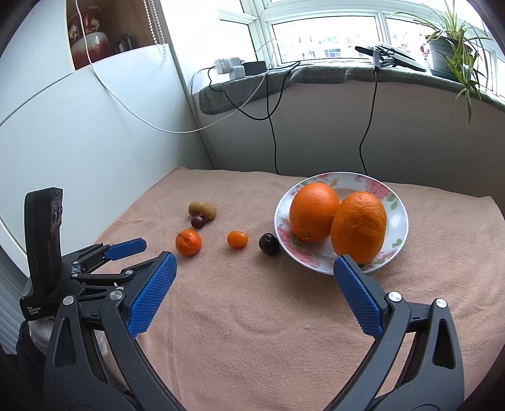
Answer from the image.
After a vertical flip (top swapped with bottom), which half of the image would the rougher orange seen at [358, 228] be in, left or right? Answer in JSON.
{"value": "right"}
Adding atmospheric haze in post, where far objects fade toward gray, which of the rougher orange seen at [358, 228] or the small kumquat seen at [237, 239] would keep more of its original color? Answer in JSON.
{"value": "the rougher orange"}
